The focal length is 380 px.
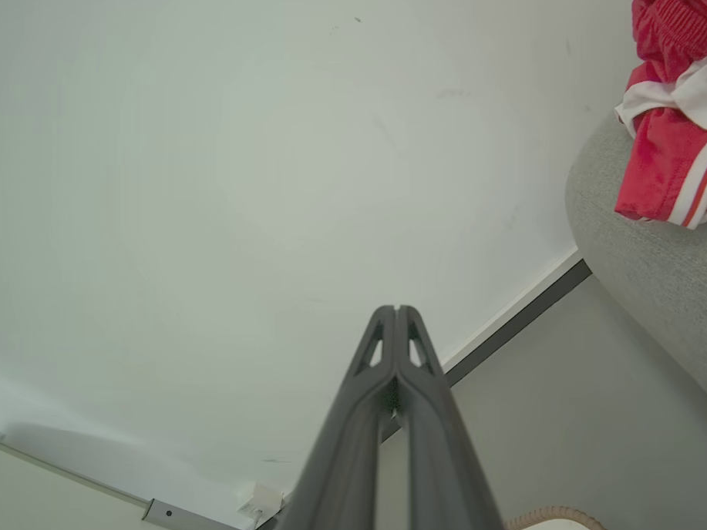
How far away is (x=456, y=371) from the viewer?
0.798 metres

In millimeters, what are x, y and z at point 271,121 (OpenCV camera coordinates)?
(-121, -214, 601)

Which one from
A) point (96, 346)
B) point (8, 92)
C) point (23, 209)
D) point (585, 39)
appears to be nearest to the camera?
point (585, 39)

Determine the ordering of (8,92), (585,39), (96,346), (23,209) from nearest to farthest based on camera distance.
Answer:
(585,39)
(8,92)
(23,209)
(96,346)

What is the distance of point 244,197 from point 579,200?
504 millimetres

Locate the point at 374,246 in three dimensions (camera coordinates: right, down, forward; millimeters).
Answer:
(38, -32, 684)

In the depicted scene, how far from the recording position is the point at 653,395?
1.512 feet

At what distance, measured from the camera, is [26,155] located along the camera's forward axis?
0.645 metres

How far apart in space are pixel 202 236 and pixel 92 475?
799mm

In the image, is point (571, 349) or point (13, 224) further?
point (13, 224)

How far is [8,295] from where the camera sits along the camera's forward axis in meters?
0.766

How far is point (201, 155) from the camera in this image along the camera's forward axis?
24.85 inches

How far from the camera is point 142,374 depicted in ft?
2.781

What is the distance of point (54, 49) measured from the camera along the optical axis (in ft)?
1.886

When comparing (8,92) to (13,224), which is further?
(13,224)

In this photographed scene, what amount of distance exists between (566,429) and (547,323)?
222mm

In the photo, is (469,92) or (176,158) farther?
(176,158)

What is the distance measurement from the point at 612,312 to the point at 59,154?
36.66 inches

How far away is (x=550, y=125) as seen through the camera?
1.877 feet

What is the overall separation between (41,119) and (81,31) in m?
0.149

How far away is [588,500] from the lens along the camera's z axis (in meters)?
0.451

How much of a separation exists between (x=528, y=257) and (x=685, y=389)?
0.323m

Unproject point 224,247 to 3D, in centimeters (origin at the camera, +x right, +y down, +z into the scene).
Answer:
(-22.3, -2.9, 70.0)
